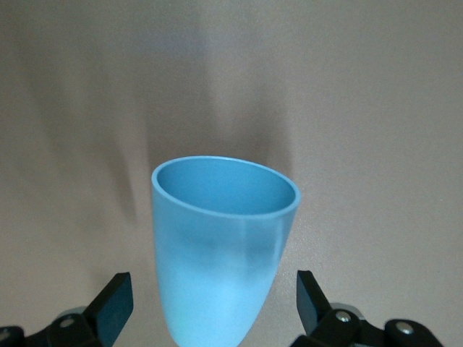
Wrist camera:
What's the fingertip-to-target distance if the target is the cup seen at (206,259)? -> 4.9 cm
